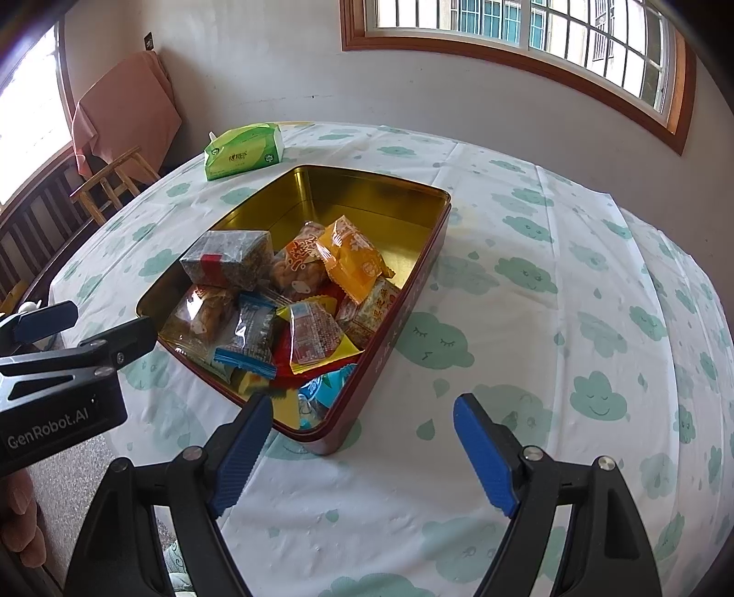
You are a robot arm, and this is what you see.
**Going by depth from the camera, is the spot at pixel (179, 384) the nearer one relative to the spot at pixel (446, 131)? (yes/no)**
Yes.

**For the log: distance between the spot at pixel (346, 312) and the spot at pixel (559, 252)? In inches, please. Say it as you would aloud.**
Ten inches.

**How far is the spot at pixel (446, 131) away from the spot at pixel (197, 121)? In inches, please. Say it as you would aloud.**
Seventy inches.

**Work out how far the spot at pixel (559, 252) is from the camera's viewpoint. In inches, please. Say it as you would aloud.**
Ten inches.

**The spot at pixel (197, 121) and the spot at pixel (250, 548): which of them is farther from the lens?**
The spot at pixel (197, 121).

